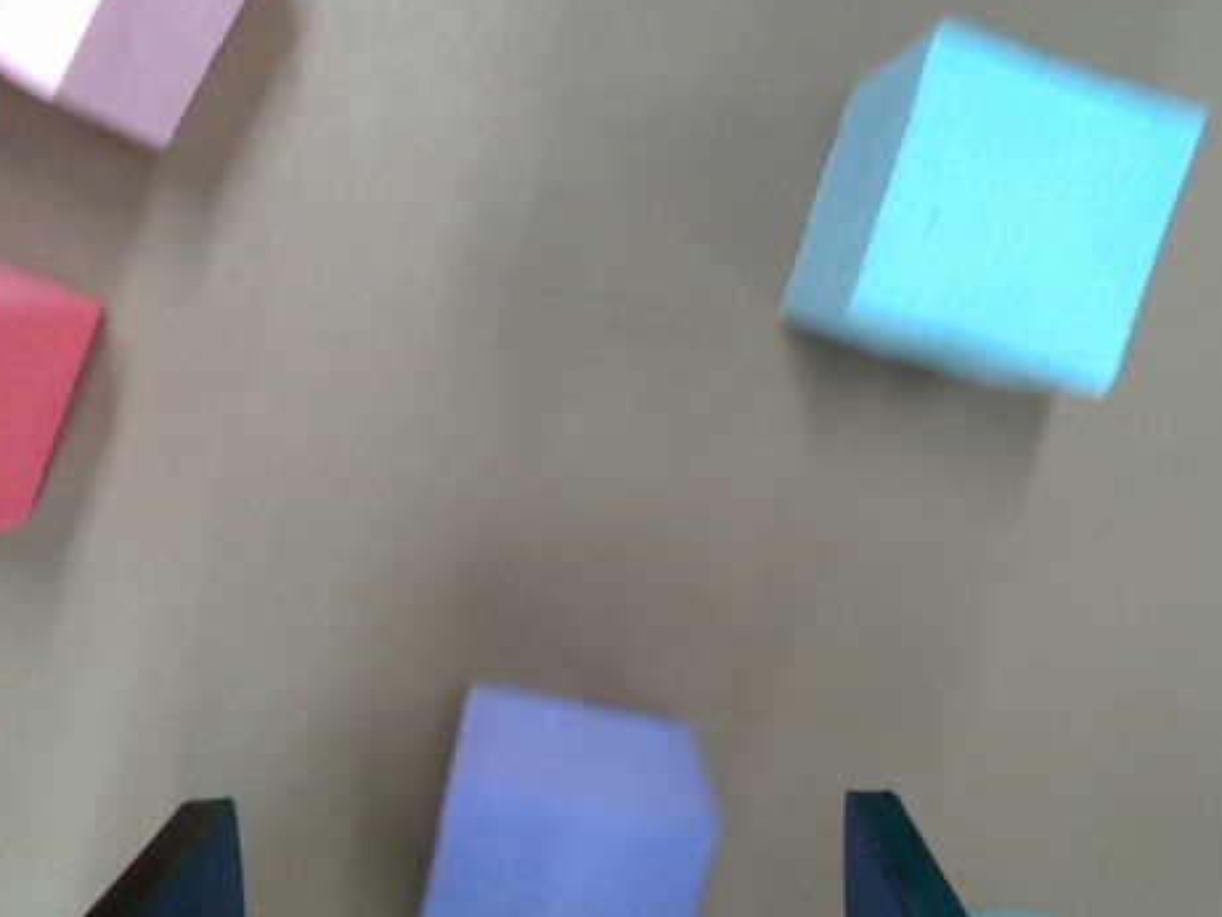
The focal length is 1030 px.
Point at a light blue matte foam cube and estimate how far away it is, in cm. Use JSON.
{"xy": [1003, 181], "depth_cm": 20.4}
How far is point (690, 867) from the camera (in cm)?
21.3
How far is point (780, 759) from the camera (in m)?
0.281
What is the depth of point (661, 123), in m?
0.260
